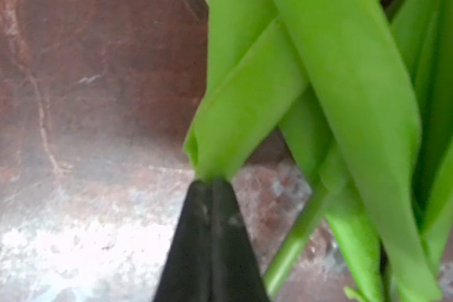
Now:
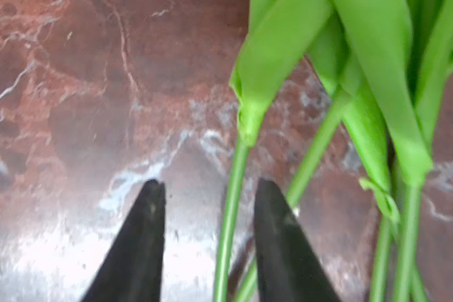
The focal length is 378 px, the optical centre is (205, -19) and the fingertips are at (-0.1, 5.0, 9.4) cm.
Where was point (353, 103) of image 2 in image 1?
[339, 208]
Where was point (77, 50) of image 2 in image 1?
out of view
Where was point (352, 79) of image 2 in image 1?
[337, 177]
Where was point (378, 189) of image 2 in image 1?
out of view
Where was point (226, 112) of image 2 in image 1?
[177, 204]
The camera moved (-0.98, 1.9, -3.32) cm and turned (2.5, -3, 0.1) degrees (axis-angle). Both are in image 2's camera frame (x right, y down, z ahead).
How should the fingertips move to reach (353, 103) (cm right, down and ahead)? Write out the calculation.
In image 1: (339, 208)
Lens distortion: small
Without the rotation = (339, 208) rotated by (-2.5, 3, -0.1) degrees = (366, 236)
Shift in y = 236 − 103 = 133 px
Pixels from centre = 236 − (-19) = 255 px
Depth = (focal length × move down − pixels from centre × move ahead) ÷ shift = (378 × 1.9 − 255 × (-3.32)) ÷ 133 = (718.2 − (-846.6)) ÷ 133 = 1564.8 ÷ 133 = 11.8 cm
Right of the camera ≈ 4.6 cm
Down from the camera ≈ 3.5 cm
Offset = (right, down, depth) − fingertips = (4.6, 3.5, 11.8) − (-0.1, 5.0, 9.4) = (4.7, -1.5, 2.4) cm
Between the fingers? no
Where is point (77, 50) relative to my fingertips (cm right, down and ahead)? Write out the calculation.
In image 1: out of view, so can't triangulate
Depth by eye ≈ 14.2 cm
Right of the camera ≈ -4.8 cm
Down from the camera ≈ 2.4 cm
Offset = (right, down, depth) − fingertips = (-4.8, 2.4, 14.2) − (-0.1, 5.0, 9.4) = (-4.7, -2.6, 4.8) cm
Between the fingers? no
